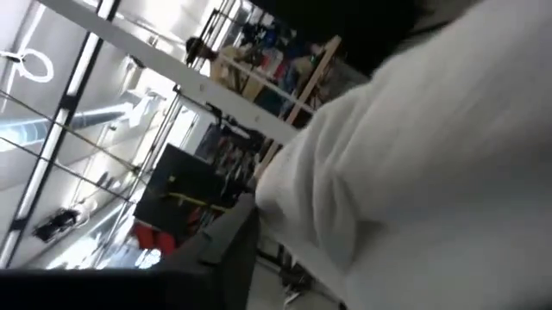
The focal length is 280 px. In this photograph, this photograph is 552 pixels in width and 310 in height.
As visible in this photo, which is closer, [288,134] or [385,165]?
[385,165]

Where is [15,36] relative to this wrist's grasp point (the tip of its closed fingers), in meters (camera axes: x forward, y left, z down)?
(2.160, 2.166, -1.017)

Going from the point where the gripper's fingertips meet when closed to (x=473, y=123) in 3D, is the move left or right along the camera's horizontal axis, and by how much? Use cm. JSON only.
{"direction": "right", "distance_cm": 3.4}

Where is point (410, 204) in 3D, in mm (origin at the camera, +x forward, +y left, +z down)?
(69, -33, 12)

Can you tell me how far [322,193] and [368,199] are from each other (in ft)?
0.04

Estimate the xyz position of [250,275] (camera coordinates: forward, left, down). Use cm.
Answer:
(7.0, 0.7, 2.9)

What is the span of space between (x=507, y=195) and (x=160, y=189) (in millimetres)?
2577

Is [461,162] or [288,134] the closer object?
[461,162]

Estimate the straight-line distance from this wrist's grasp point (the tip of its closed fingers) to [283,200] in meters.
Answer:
0.03

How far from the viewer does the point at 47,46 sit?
2.56 m

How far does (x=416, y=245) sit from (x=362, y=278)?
0.066 ft

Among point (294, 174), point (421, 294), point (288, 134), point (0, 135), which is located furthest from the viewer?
point (0, 135)

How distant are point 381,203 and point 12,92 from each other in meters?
3.45

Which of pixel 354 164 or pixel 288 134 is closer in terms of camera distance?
pixel 354 164

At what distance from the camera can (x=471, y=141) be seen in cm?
6.2

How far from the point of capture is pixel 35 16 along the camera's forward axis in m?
2.29

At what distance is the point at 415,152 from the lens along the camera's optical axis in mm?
67

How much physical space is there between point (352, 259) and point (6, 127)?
10.294ft

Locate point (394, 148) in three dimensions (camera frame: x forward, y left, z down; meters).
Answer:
(0.070, -0.029, -0.002)

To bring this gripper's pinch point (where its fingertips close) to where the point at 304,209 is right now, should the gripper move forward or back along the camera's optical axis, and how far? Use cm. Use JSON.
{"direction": "back", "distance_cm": 2.8}

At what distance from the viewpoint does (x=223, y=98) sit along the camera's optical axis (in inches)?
13.92

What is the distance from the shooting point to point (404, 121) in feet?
0.23

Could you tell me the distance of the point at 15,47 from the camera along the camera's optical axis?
2.30 metres

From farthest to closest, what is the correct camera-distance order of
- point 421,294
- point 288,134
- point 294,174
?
point 288,134
point 294,174
point 421,294

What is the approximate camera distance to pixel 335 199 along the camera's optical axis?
0.08 m

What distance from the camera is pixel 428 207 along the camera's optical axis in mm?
67

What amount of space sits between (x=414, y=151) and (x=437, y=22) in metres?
3.34
